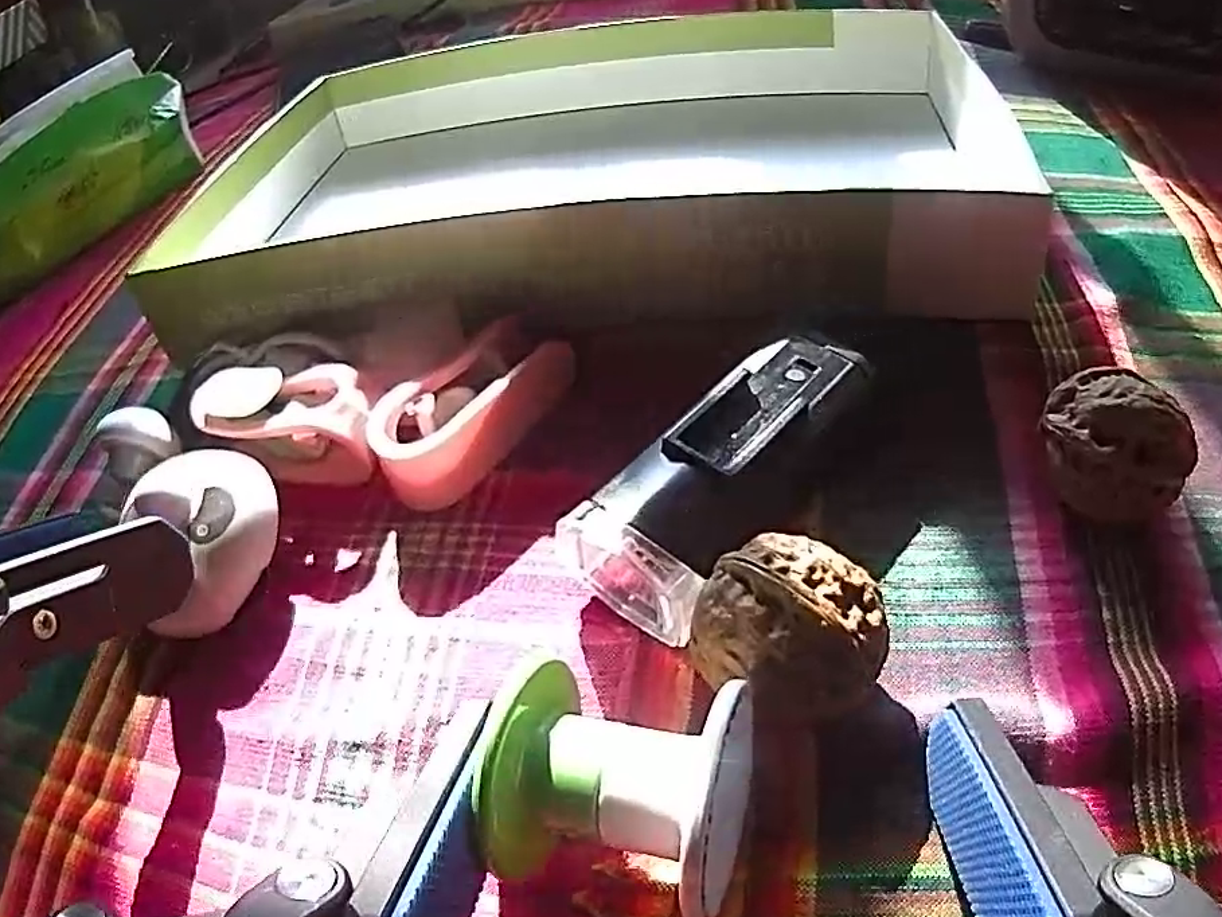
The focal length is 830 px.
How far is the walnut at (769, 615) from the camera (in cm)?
12.3
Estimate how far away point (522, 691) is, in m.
0.105
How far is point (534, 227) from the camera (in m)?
0.173
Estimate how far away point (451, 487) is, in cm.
16.2
